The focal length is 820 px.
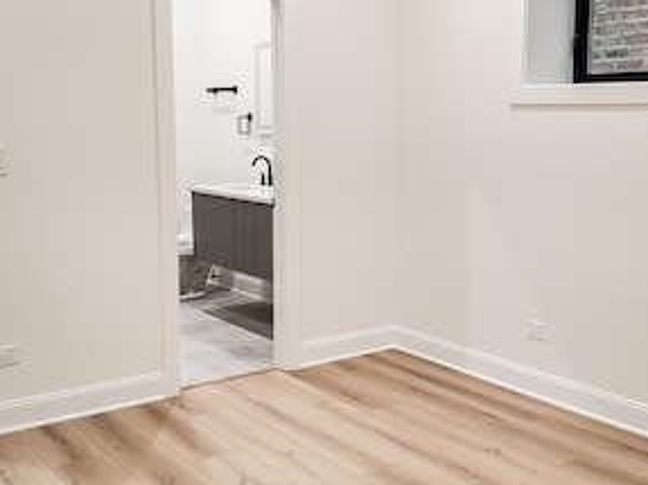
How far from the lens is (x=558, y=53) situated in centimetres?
386

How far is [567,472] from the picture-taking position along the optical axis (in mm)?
3104

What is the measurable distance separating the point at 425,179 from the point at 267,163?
176 centimetres

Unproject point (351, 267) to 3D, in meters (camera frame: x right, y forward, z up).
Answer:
(0.15, 4.53, -0.13)

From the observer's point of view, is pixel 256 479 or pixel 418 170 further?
pixel 418 170

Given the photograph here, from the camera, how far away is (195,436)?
354 cm

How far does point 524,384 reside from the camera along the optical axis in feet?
13.0

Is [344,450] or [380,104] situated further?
[380,104]

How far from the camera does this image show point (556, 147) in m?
3.66

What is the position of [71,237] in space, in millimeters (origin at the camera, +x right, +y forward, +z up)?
(-1096, 3657, 25)

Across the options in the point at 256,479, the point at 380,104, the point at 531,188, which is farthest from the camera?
the point at 380,104

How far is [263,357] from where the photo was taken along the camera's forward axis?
4631 mm

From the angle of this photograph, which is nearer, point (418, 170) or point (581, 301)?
point (581, 301)

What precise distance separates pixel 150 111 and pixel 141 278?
771 mm

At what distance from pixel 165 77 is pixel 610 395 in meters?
2.44

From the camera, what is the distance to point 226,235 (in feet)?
17.8

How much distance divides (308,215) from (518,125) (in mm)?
1198

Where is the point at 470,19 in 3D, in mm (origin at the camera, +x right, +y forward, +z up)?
(738, 4016, 1123)

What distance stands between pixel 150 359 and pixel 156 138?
40.9 inches

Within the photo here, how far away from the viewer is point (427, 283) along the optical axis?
4.48 m

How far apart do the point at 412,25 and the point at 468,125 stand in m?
0.69

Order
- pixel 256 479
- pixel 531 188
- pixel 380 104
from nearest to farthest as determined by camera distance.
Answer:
pixel 256 479 < pixel 531 188 < pixel 380 104

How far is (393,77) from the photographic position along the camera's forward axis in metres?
4.52
